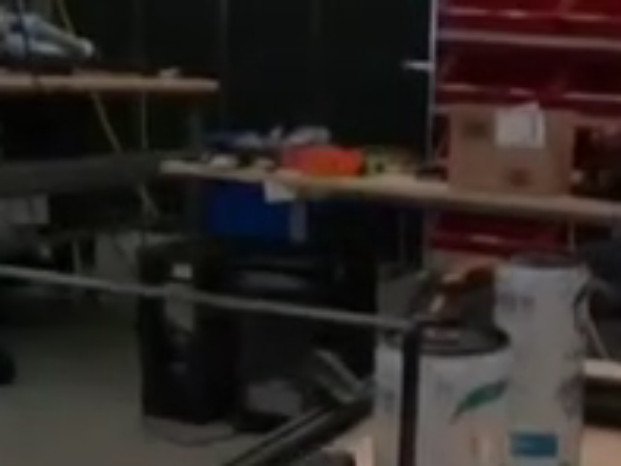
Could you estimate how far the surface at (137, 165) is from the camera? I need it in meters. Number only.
4.269
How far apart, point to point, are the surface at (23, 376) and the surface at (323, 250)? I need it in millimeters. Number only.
1197
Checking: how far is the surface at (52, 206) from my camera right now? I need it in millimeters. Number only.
4335
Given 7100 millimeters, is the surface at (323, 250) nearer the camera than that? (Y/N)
Y.
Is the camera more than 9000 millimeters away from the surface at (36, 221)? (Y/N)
N.
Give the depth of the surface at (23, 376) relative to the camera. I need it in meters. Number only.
3.874
